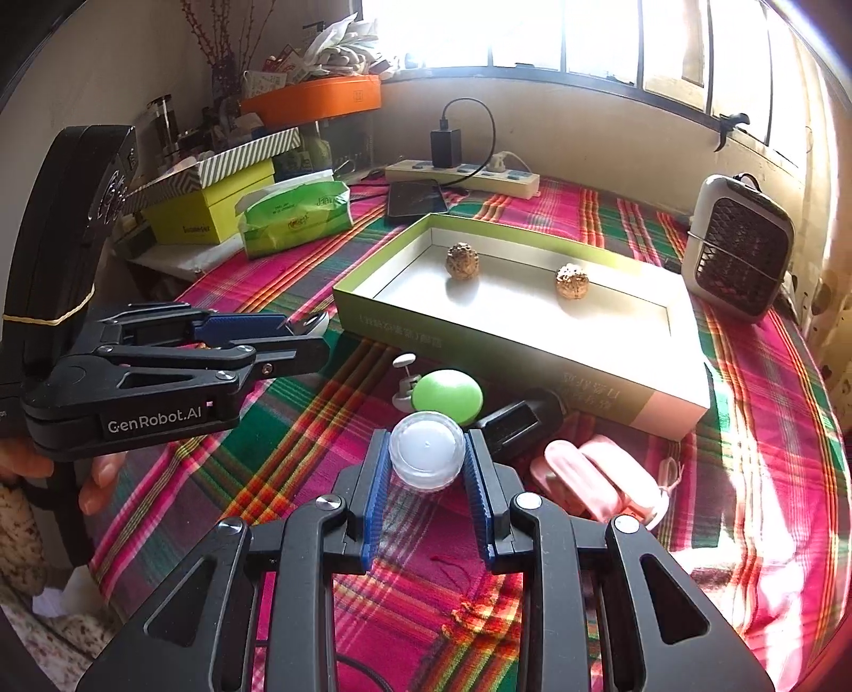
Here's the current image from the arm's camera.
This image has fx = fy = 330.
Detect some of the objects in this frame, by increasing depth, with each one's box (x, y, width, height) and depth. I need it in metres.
pink plastic object: [579, 435, 82, 85], 0.115 m
pink plastic object: [531, 440, 91, 81], 0.126 m
black plastic device: [472, 388, 92, 75], 0.147 m
green round lid: [411, 369, 72, 56], 0.153 m
green and white box: [334, 215, 375, 225], 0.200 m
brown round ball: [555, 263, 35, 37], 0.231 m
brown round ball: [446, 243, 33, 37], 0.250 m
green plastic packet: [239, 180, 115, 79], 0.329 m
yellow box: [142, 159, 132, 86], 0.368 m
black smartphone: [386, 180, 62, 44], 0.399 m
white power strip: [385, 160, 155, 39], 0.410 m
black power adapter: [430, 118, 32, 51], 0.439 m

